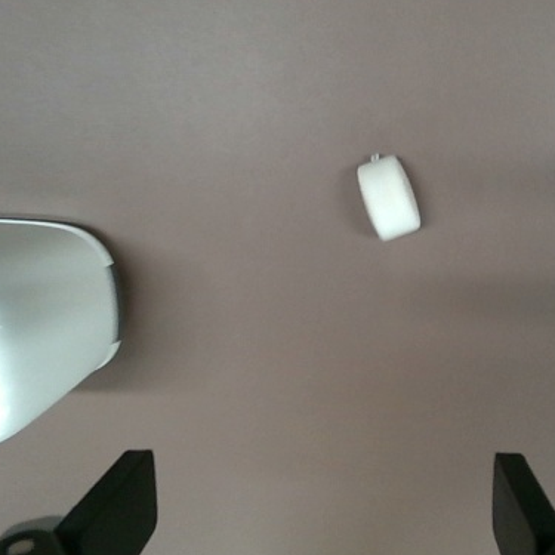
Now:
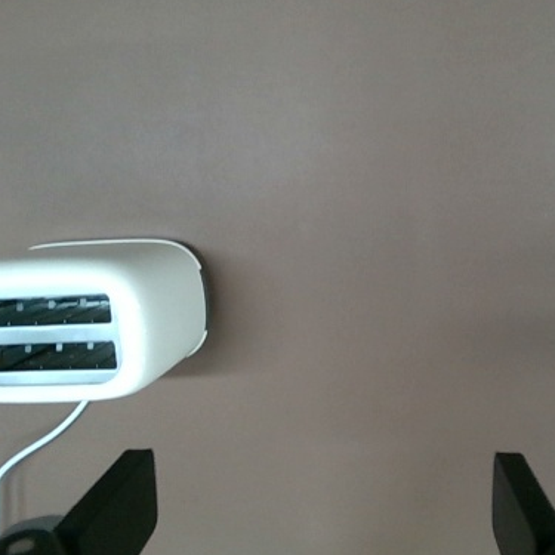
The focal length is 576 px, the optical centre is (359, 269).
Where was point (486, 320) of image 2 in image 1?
[471, 352]
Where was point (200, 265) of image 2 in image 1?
[110, 259]
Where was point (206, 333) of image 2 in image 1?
[117, 345]
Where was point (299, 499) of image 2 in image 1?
[228, 541]
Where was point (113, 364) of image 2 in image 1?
out of view
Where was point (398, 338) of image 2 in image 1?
[361, 365]
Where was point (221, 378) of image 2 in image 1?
[136, 397]
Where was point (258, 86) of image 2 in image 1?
[194, 23]
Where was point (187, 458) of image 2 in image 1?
hidden
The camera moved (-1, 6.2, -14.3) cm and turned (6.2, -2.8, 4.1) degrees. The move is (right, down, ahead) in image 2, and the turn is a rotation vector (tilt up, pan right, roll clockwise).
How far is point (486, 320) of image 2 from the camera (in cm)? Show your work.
Match in image 1: (471, 352)
Lens distortion: small
Without the rotation = (471, 352) rotated by (-6.2, 2.8, -4.1) degrees = (511, 409)
Shift in y = 409 − 320 = 89 px
Pixels from centre = 409 − 269 = 140 px
Depth = (focal length × move down − pixels from centre × move ahead) ÷ shift = (576 × 6.2 − 140 × (-14.3)) ÷ 89 = (3571.2 − (-2002)) ÷ 89 = 5573.2 ÷ 89 = 62.6 cm
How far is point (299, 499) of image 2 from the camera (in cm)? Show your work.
Match in image 1: (228, 541)
Lens distortion: small
Without the rotation = (228, 541) rotated by (-6.2, 2.8, -4.1) degrees = (273, 627)
Shift in y = 627 − 499 = 128 px
Pixels from centre = 627 − 269 = 358 px
Depth = (focal length × move down − pixels from centre × move ahead) ÷ shift = (576 × 6.2 − 358 × (-14.3)) ÷ 128 = (3571.2 − (-5119.4)) ÷ 128 = 8690.6 ÷ 128 = 67.9 cm
